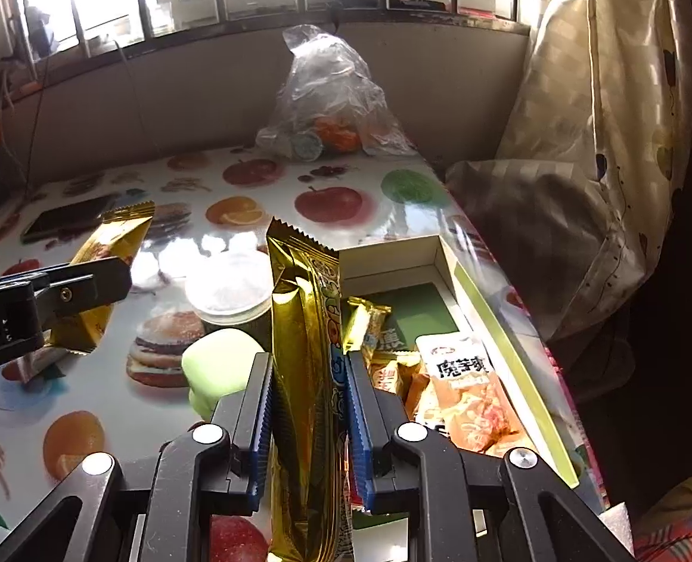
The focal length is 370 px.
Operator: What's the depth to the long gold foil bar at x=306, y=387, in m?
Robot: approximately 0.102 m
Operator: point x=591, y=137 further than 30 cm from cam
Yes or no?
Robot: yes
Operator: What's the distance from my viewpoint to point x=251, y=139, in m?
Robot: approximately 0.602 m
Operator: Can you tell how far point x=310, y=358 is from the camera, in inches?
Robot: approximately 4.2 in
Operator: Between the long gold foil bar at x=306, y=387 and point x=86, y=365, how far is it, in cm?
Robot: approximately 27.4 cm
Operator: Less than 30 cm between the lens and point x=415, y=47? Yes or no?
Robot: no
